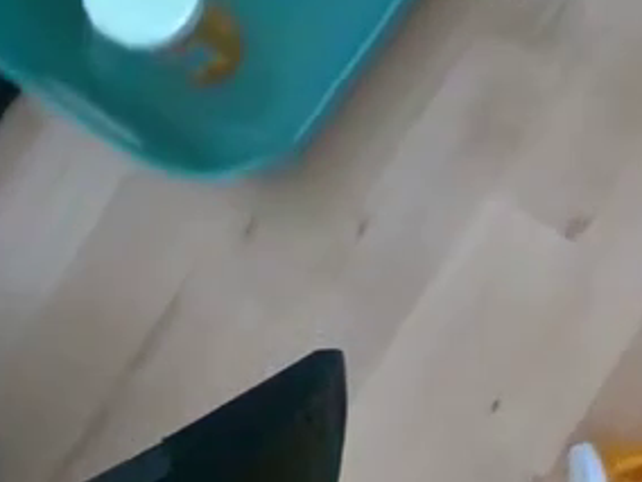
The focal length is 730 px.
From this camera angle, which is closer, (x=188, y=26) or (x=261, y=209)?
(x=188, y=26)

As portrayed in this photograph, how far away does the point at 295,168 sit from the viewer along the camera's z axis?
1.149ft

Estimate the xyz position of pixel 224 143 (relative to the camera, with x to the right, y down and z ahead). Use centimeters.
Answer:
(-4.1, -4.4, 35.1)

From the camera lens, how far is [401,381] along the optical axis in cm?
33.2

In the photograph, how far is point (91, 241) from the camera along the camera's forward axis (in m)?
0.36

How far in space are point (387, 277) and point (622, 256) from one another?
0.359 ft

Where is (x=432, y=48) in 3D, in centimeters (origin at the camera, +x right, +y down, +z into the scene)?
(5.3, -9.1, 34.4)

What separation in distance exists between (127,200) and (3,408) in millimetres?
108

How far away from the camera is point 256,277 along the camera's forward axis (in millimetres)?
349

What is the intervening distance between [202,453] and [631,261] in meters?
0.29

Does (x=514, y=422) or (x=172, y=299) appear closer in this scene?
(x=514, y=422)

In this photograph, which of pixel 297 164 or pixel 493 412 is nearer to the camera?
pixel 493 412

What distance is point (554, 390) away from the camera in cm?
31.9

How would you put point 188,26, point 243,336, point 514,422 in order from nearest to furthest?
point 188,26, point 514,422, point 243,336

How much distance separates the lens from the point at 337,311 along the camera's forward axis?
0.34 metres

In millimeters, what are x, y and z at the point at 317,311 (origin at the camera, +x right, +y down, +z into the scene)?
(0, 32, 342)

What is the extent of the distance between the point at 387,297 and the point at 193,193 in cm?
10.2

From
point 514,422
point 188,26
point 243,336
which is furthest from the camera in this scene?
point 243,336

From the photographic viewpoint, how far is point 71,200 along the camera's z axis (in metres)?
0.37

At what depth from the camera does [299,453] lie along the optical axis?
0.09m

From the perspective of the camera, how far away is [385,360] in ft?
1.10

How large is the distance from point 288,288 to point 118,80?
0.12 m

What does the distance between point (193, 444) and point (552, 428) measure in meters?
0.27
